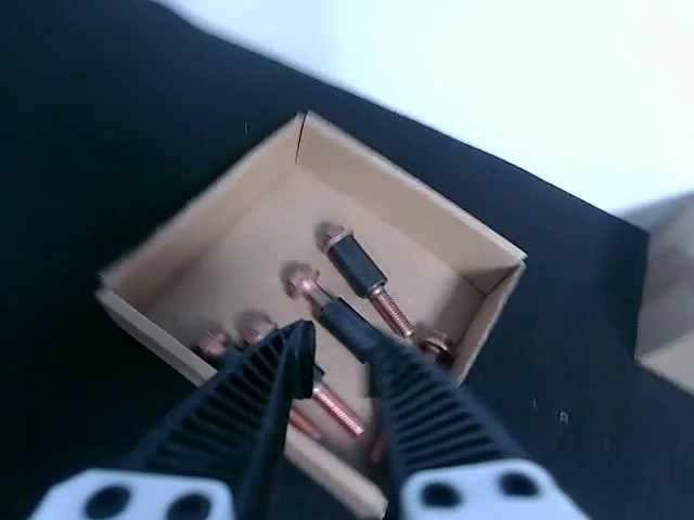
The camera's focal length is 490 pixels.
Of the point at [608, 160] and the point at [310, 307], which sits deeper in the scene? The point at [608, 160]
Of the point at [101, 481] and the point at [560, 445], which sits deeper in the scene? The point at [560, 445]
How far apart are the point at [472, 375] and the point at [310, 307] in real space, point to point? Roughly is fine. About 10 cm
From where this photo was taken, how far away is the point at [472, 375]? Roughly is fine. About 28 cm
Estimate the distance between the camera and the point at [619, 400]. Roughly is fine. About 29 cm
Report the point-to-point distance between the point at [120, 210] and the point at [560, 445]. Roughly is fine. About 28 cm
How far away from the viewer does the point at [120, 210] sit? Roughly is fine. About 29 cm
